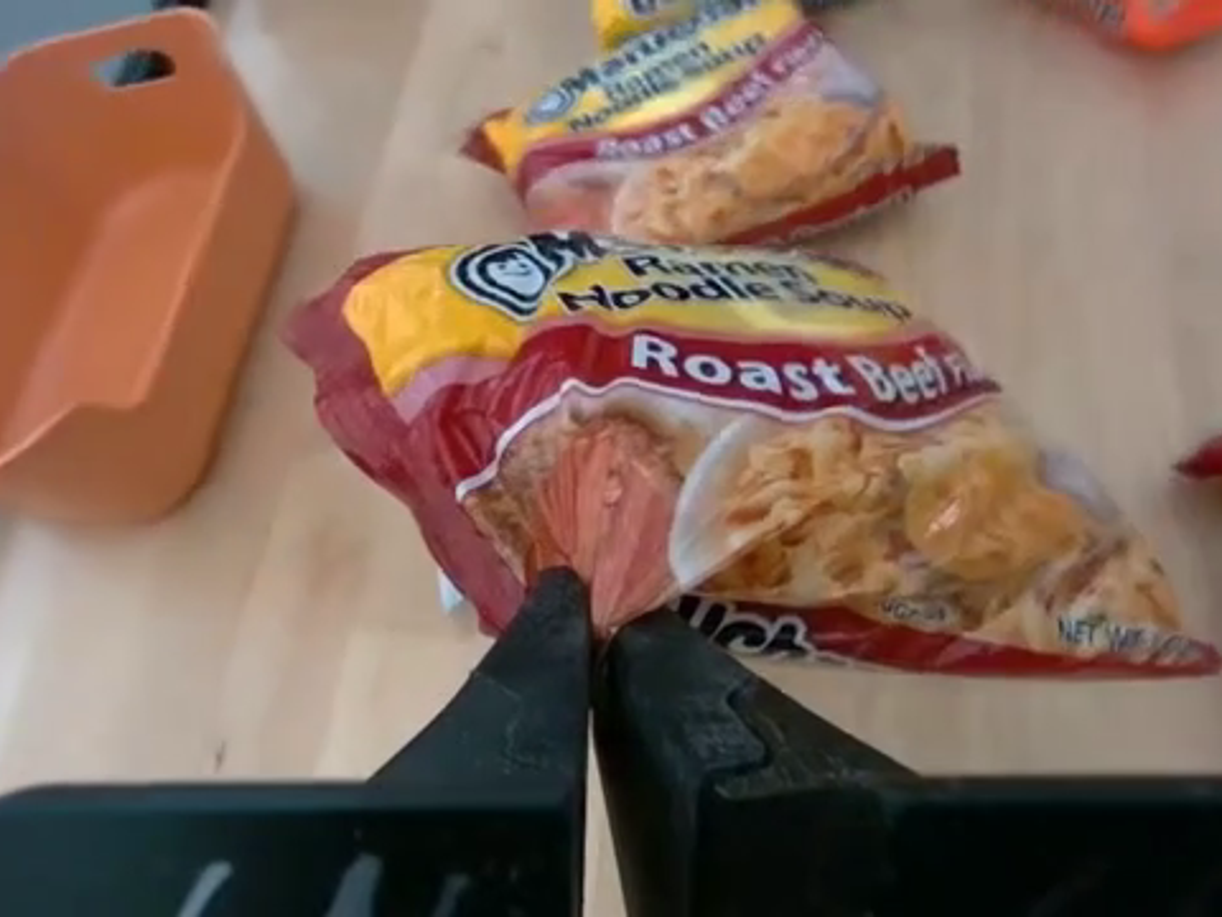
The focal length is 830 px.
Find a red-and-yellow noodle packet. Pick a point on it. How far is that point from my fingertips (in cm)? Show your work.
Where the fingertips would meet: pixel (599, 610), depth ≈ 11.0 cm
Red-and-yellow noodle packet: pixel (688, 421), depth ≈ 11.9 cm
Forward = object depth - fingertip depth = 11.9 - 11.0 = 0.9 cm
Right of the fingertips ≈ 1.4 cm
Down from the fingertips ≈ -2.5 cm
Straight-line distance = √(forward² + right² + down²) = √(0.9² + 1.4² + (-2.5)²) = 3.0 cm
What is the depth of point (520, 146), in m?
0.289
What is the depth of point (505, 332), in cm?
12.9
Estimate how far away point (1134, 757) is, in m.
0.187
